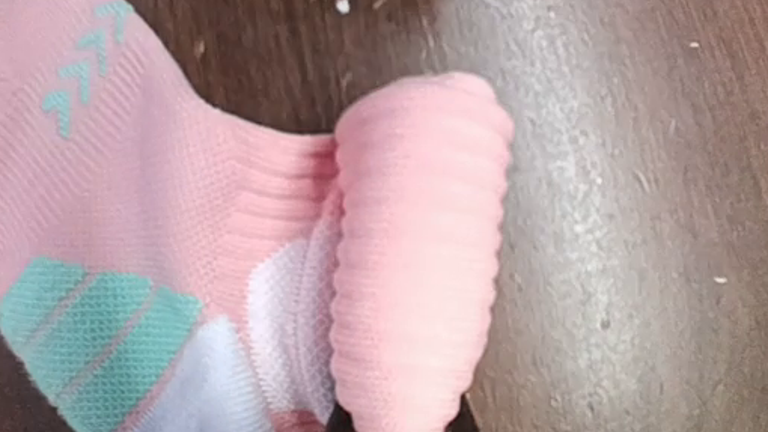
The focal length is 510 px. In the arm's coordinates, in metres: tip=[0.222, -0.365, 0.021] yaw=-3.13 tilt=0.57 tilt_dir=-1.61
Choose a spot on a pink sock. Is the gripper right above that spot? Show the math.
Pink sock: at (163, 247)
Going straight down, the gripper lands at: (401, 405)
Error right in the picture ≈ -0.049 m
Error up in the picture ≈ 0.031 m
Picture right, in the arm's axes = (cos(yaw), sin(yaw)) = (cos(-3.13), sin(-3.13)) = (-1.000, -0.012)
Picture up, in the arm's axes = (-sin(yaw), cos(yaw)) = (0.012, -1.000)
Move = error right · picture right + error up · picture up = -0.049 · (-1.000, -0.012) + 0.031 · (0.012, -1.000) = (0.049, -0.030) m
Target = tip + move = (0.222, -0.365) + (0.049, -0.030) = (0.271, -0.395) m
Length of the move = √(0.049² + (-0.030)²) = 0.057 m
Lined up (within 0.02 m)? 0.057 ≥ 0.02, so no
